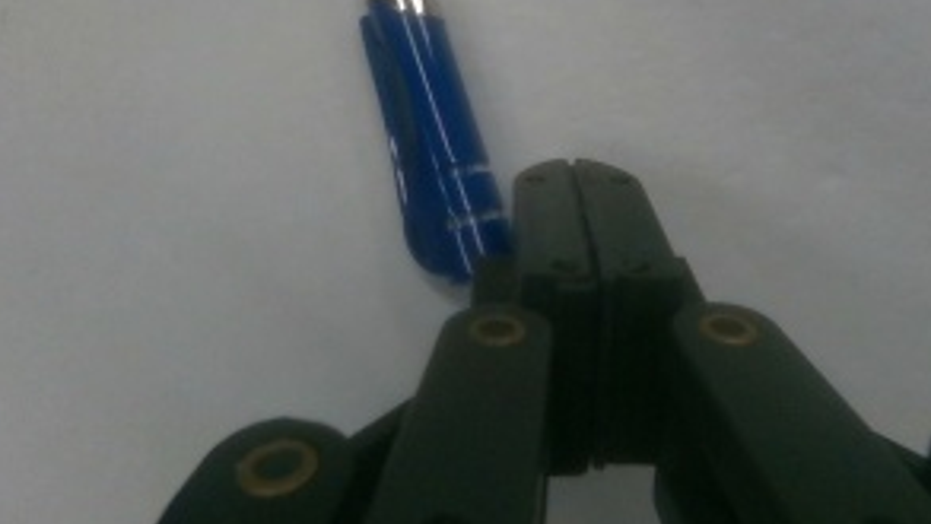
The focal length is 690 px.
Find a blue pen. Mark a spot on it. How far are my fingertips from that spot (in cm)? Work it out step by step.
Where the fingertips would meet: pixel (562, 208), depth ≈ 11.2 cm
Blue pen: pixel (414, 112), depth ≈ 11.6 cm
Forward = object depth - fingertip depth = 11.6 - 11.2 = 0.4 cm
Right of the fingertips ≈ -2.4 cm
Down from the fingertips ≈ -1.6 cm
Total distance = √(forward² + right² + down²) = √(0.4² + (-2.4)² + (-1.6)²) = 2.9 cm
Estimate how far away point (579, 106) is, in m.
0.118
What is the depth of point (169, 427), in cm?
11.6
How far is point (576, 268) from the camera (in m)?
0.076
